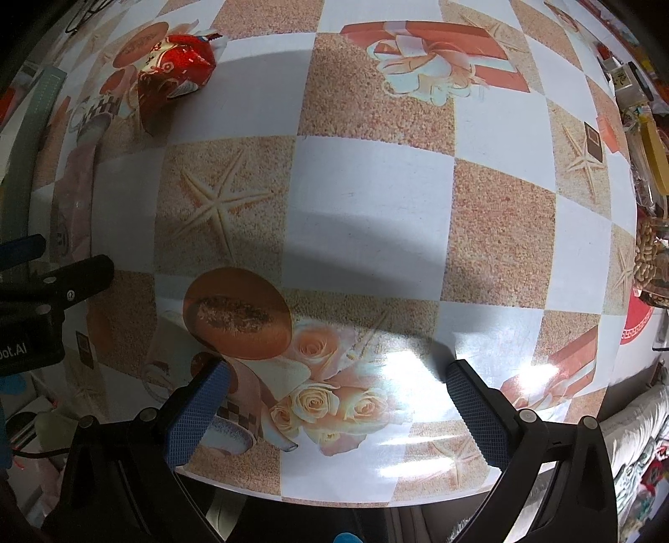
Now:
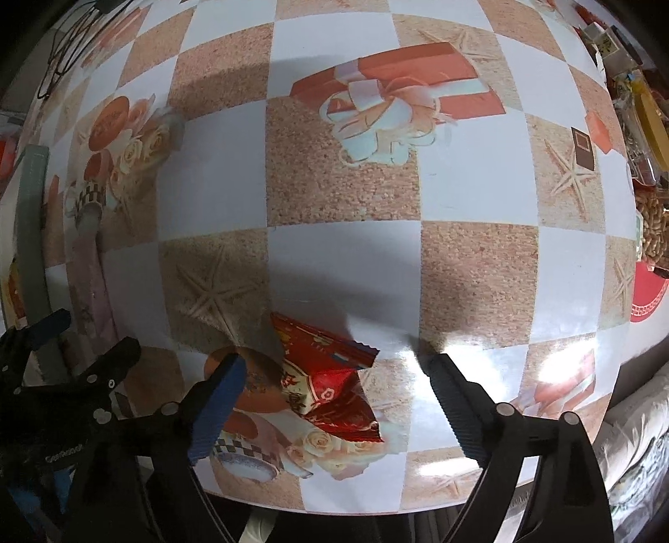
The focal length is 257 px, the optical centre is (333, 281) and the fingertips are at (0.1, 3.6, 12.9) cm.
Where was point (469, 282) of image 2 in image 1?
[495, 229]
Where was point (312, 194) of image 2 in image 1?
[350, 111]
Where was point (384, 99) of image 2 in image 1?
[427, 53]
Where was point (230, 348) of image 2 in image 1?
[223, 271]
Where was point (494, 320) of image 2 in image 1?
[516, 275]
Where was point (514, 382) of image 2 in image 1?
[529, 349]
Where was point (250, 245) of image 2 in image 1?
[273, 151]
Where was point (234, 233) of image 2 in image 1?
[258, 138]
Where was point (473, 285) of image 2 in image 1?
[499, 232]
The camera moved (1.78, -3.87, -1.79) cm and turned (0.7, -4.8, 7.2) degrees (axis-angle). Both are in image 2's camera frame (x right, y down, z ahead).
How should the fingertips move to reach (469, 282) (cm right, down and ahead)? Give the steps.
Match in image 1: (495, 229)
Lens distortion: too large to triangulate
Estimated depth ≈ 12.6 cm
Right of the camera ≈ 7.4 cm
Down from the camera ≈ 0.1 cm
Offset = (right, down, depth) - fingertips = (7.4, 0.1, 12.6) - (0.1, 3.6, 12.9) = (7.3, -3.5, -0.3) cm
Between the fingers? no
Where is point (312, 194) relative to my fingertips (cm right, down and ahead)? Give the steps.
Match in image 1: (350, 111)
Lens distortion: too large to triangulate
Estimated depth ≈ 12.4 cm
Right of the camera ≈ -1.1 cm
Down from the camera ≈ -4.4 cm
Offset = (right, down, depth) - fingertips = (-1.1, -4.4, 12.4) - (0.1, 3.6, 12.9) = (-1.2, -8.0, -0.5) cm
Between the fingers? no
